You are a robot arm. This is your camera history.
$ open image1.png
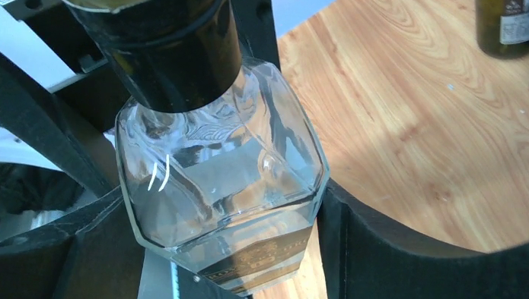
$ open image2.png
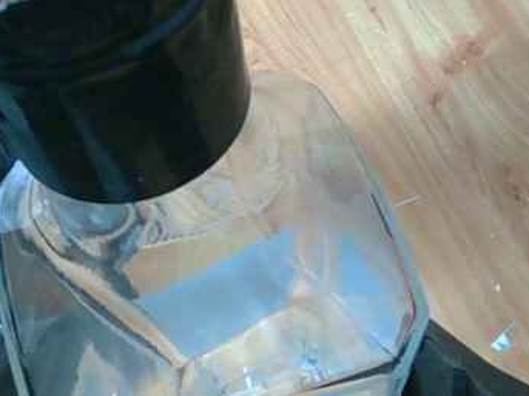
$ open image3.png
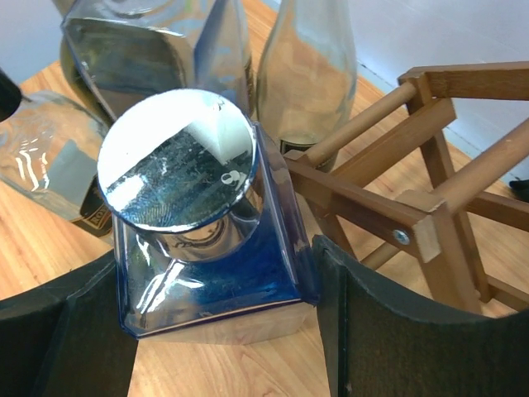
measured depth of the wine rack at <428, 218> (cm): 14.1
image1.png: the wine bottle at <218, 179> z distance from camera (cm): 9.2
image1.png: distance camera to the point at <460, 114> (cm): 41.9
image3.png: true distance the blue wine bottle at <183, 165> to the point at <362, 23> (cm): 44.3
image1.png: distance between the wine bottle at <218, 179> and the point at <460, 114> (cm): 42.0
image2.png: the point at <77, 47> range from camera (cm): 6.8
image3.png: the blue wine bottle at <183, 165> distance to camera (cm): 7.1
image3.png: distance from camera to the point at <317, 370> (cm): 33.4
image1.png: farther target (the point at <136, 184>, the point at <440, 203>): point at <440, 203>
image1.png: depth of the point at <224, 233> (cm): 9.6
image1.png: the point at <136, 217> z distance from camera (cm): 9.6
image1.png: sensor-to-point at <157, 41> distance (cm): 6.3
